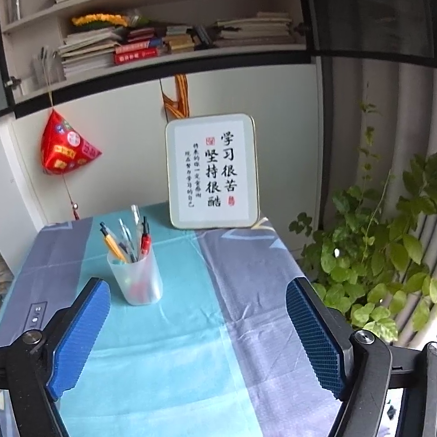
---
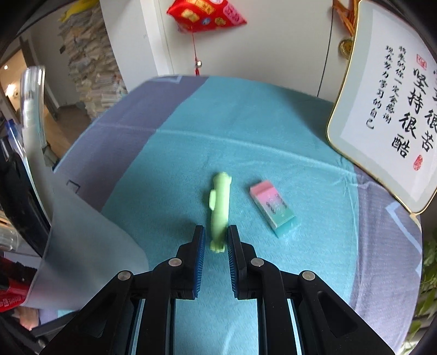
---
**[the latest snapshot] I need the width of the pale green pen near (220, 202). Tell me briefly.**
About 0.5 inches.

